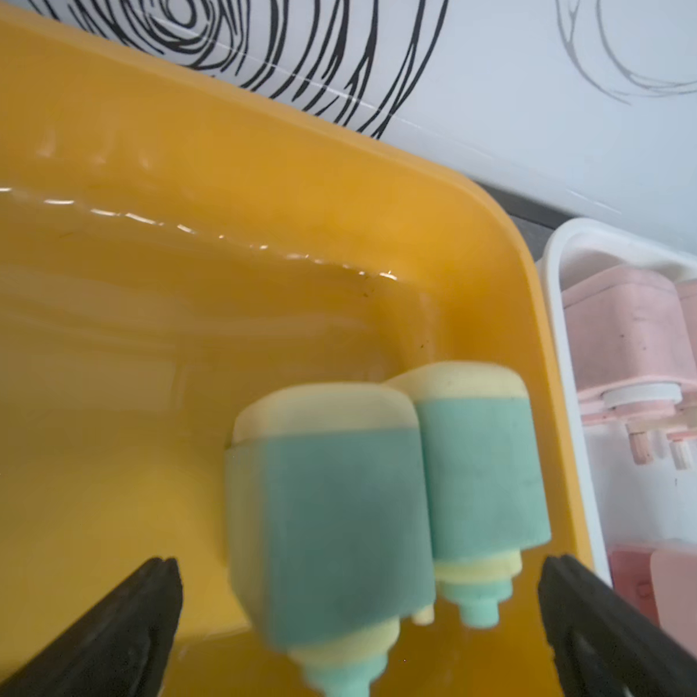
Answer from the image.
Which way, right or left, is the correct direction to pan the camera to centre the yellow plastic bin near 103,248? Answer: Left
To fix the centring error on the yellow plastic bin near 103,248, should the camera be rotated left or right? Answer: Left
